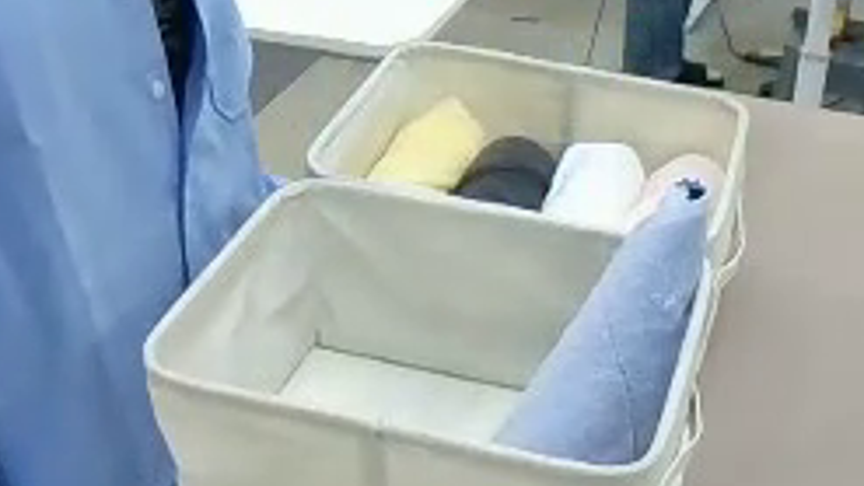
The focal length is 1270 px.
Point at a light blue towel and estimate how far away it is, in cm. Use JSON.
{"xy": [596, 403], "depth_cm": 68.5}
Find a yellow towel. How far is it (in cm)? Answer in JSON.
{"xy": [438, 145], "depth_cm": 98.3}
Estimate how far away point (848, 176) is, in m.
1.14
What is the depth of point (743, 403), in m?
0.86
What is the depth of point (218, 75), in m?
0.87
